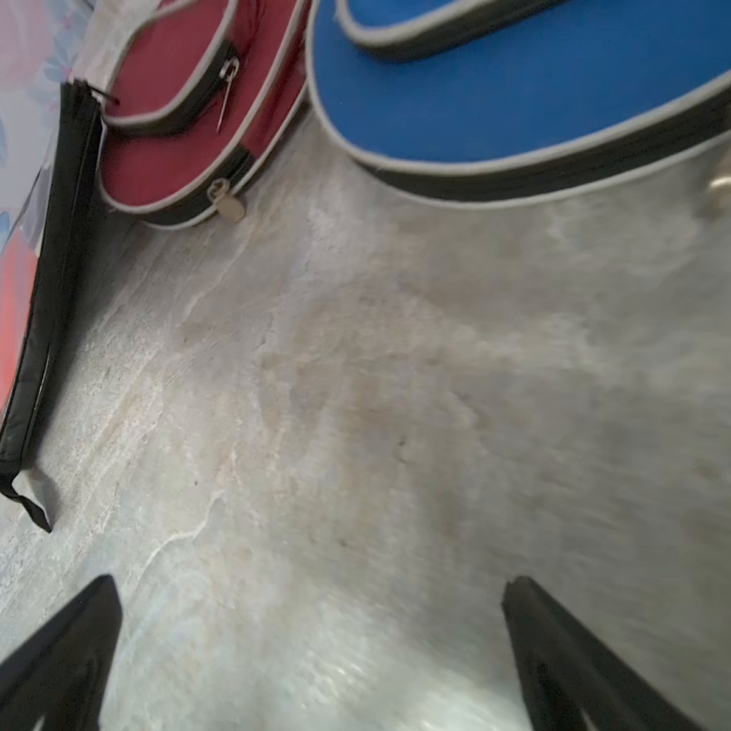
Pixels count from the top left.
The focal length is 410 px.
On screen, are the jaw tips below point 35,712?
No.
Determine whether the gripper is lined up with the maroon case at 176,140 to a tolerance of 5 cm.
no
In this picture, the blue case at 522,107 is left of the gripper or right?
Pretty sure it's right.
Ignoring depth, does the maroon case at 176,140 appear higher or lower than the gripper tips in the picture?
In the picture, the maroon case at 176,140 appears higher than the gripper tips.
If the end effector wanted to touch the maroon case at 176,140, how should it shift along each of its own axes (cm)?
It's 8.6 cm left, 9.1 cm up and 20.1 cm forward.
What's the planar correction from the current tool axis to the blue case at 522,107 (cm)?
The in-plane displacement from the gripper axis to the blue case at 522,107 amounts to 6.1 cm right and 9.8 cm up.
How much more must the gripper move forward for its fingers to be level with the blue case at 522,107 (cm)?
I'd say 8.5 cm.
